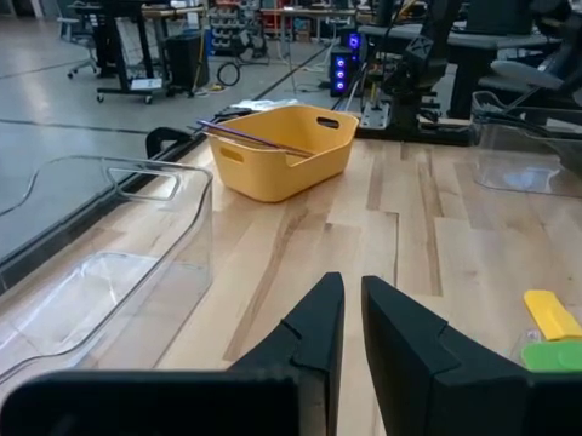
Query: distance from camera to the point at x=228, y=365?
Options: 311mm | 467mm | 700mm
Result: 311mm
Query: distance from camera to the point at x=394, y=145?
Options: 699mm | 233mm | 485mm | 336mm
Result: 699mm
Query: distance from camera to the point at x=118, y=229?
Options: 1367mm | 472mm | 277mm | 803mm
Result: 472mm
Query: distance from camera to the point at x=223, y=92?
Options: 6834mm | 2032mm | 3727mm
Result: 3727mm
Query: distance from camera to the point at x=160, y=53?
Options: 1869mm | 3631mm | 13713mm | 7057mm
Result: 3631mm
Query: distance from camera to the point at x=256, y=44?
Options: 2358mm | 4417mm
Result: 4417mm
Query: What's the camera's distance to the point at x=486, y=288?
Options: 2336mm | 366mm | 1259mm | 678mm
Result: 366mm
